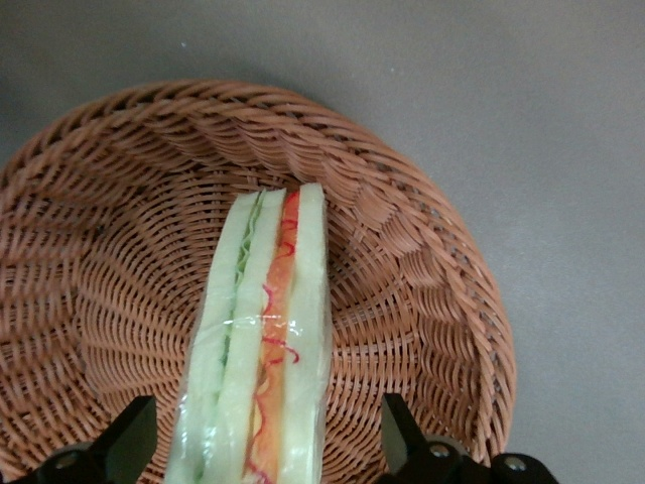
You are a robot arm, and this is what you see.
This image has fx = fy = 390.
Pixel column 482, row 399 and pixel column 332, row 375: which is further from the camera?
pixel column 332, row 375
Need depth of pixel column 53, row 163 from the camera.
185 mm
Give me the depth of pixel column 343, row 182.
188 mm
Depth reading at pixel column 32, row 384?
224 mm
